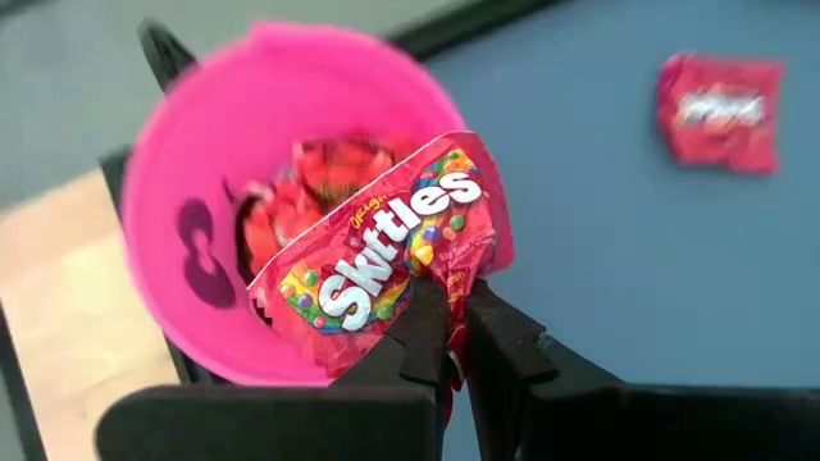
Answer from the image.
how wide would u say the crinkly red candy at <715, 91> is
Give it in m. Roughly is fine. Reply in plain English.
Just about 0.08 m.
What distance separates the crinkly red candy at <715, 91> from the camera (m)? Roughly is fine. Reply in plain English.
The depth is 0.26 m.
If you measured straight from the crinkly red candy at <715, 91> to the red candy packet at <419, 226> with a ruler, what would you get (m)? Roughly is fine. Reply in plain English.
Estimated: 0.27 m.
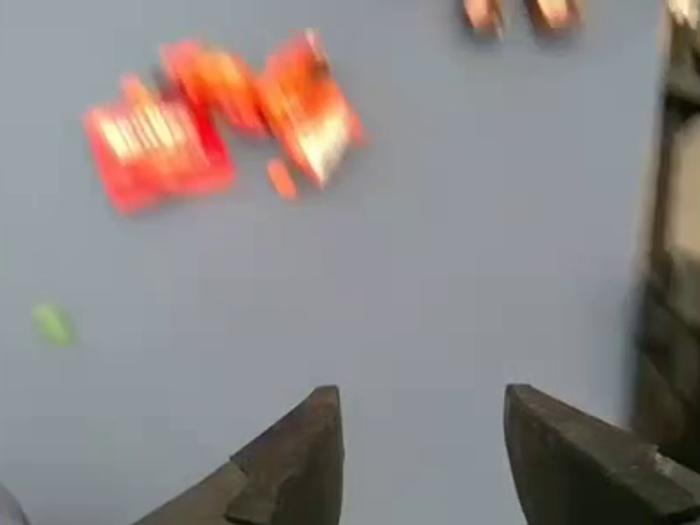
how wide would u say the red candy pack at <162, 155> is
Give it in m. Roughly is fine. Reply in plain English.
Just about 0.08 m.
What distance separates the red candy pack at <162, 155> from the camera (m)? Roughly is fine. Reply in plain English.
The depth is 0.38 m.
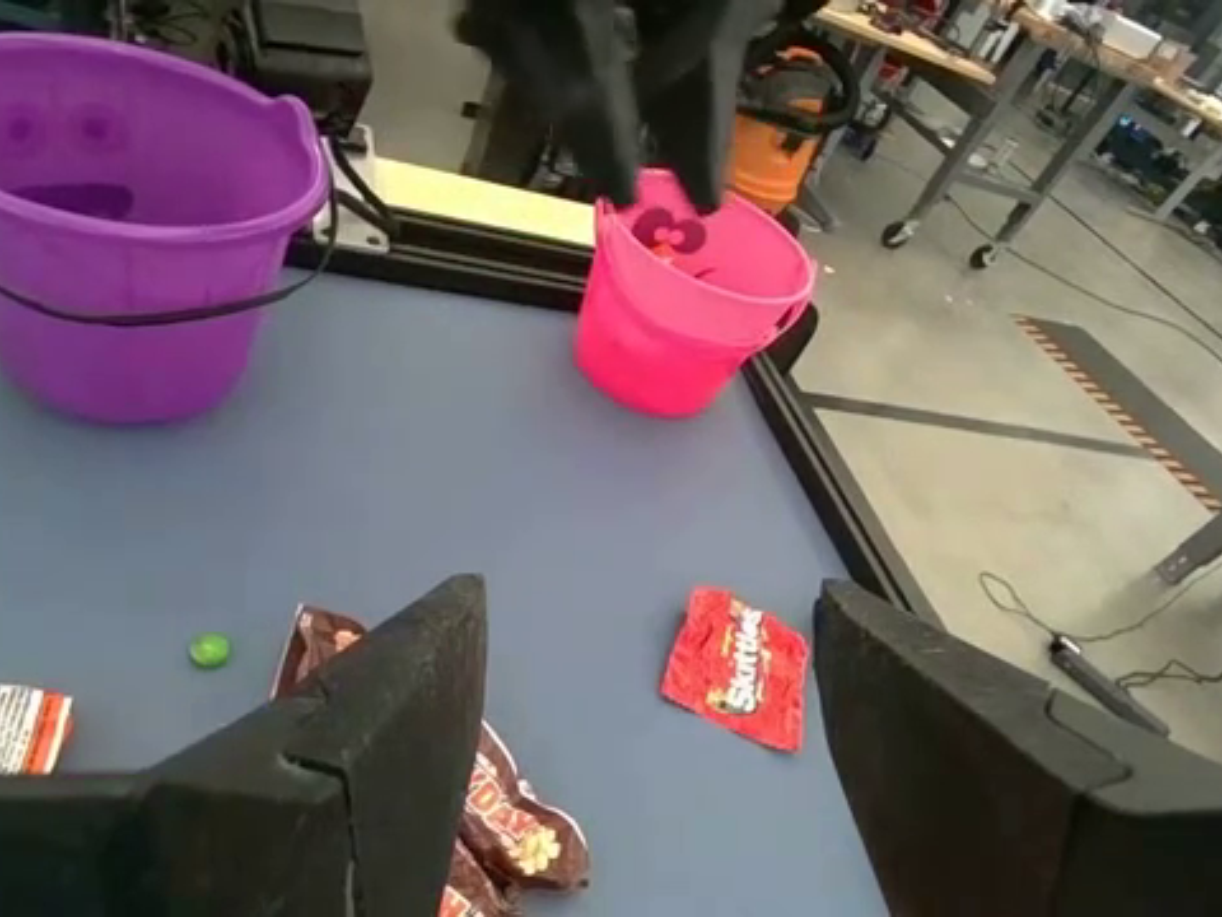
how wide would u say the red candy wrapper at <734, 676> is
Give it in m. Roughly is fine. Reply in plain English.
Just about 0.07 m.
What distance separates the dark brown candy at <518, 831> from the camera (m)? Roughly is fine. Reply in plain English.
The depth is 0.31 m.
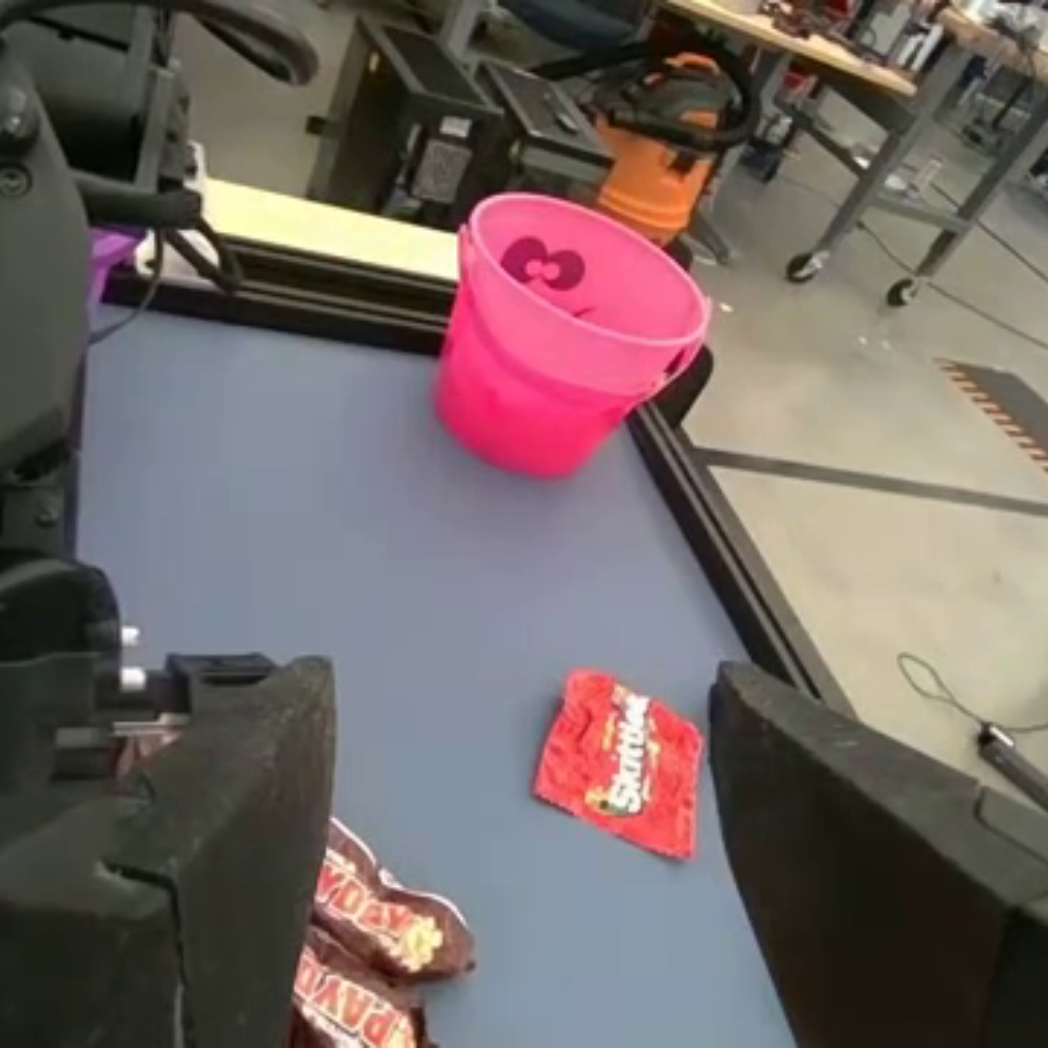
how wide would u say the pink basket at <572, 344> is
Give it in m. Roughly is fine. Reply in plain English.
Just about 0.13 m.
What distance separates the brown candy at <397, 927> from the camera (m)? Roughly is fine. Reply in plain English.
The depth is 0.32 m.
